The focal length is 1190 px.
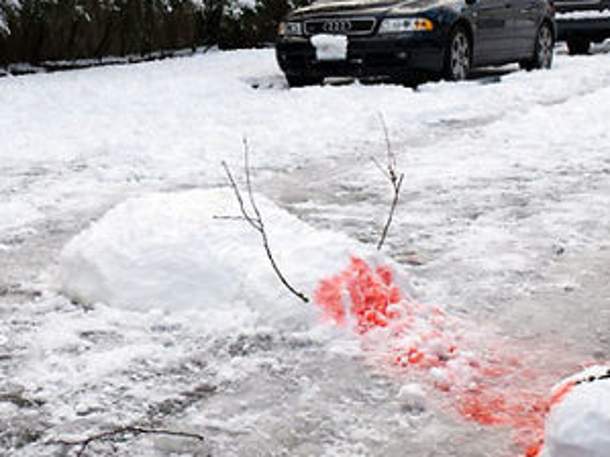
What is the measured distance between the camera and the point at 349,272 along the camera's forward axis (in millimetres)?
4221

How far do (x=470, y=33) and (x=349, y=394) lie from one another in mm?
10264

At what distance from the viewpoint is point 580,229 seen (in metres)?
5.73

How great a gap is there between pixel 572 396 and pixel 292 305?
137cm

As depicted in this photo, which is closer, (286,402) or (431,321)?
(286,402)

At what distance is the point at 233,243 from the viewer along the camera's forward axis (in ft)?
14.7

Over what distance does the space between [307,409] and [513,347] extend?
91cm

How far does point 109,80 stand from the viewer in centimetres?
1435

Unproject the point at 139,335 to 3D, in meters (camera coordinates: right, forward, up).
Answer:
(-0.56, 3.99, -0.36)

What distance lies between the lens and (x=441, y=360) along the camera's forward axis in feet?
12.4

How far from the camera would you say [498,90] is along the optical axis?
39.4 ft

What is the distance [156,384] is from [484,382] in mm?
983

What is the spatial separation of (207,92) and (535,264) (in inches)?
312

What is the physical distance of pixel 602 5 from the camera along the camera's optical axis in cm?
1717

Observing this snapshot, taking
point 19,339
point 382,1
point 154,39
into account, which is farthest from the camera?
point 154,39

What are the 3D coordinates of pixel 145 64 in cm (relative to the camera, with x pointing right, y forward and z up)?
(-228, 1695, 235)

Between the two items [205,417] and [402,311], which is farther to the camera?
[402,311]

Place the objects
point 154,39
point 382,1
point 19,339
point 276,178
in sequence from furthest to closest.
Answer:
point 154,39
point 382,1
point 276,178
point 19,339

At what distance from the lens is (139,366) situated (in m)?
3.68

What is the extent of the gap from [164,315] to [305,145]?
452cm

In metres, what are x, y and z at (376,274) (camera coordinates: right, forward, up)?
(0.25, 4.25, -0.16)

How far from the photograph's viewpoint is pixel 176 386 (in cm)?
350

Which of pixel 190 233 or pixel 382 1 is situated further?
pixel 382 1
